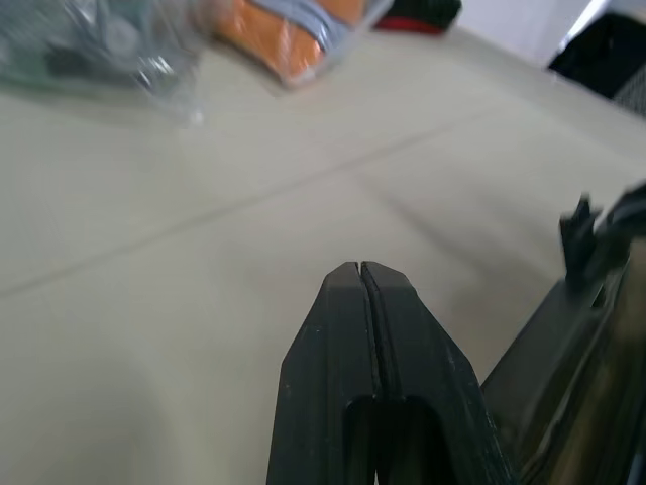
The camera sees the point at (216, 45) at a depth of 39.8 cm.
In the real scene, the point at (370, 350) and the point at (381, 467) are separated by 1.8 cm, point to point.
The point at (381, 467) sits 6.2 cm from the camera.
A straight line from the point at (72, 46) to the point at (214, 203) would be 14.8 cm long.
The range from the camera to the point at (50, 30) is 25.8 cm.
